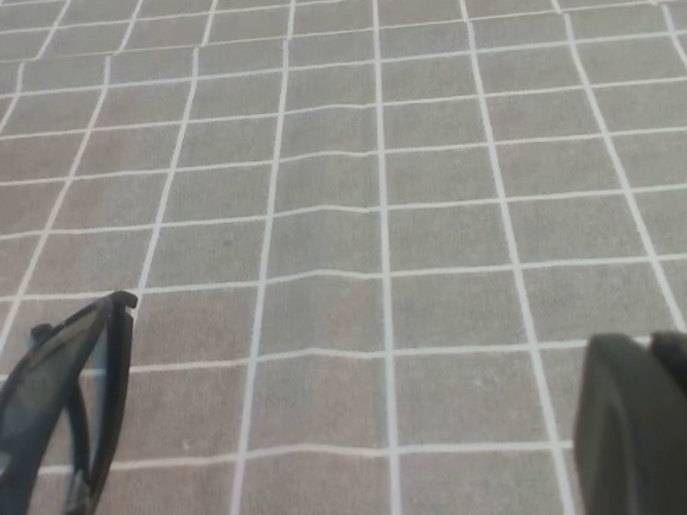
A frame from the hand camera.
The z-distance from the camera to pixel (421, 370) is 28.3 centimeters.
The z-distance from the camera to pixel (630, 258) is 31.5 centimeters.
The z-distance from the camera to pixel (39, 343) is 30.8 centimeters.
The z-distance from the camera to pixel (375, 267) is 32.2 centimeters.
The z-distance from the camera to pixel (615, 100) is 39.0 centimeters.
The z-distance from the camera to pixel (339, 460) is 26.0 centimeters.
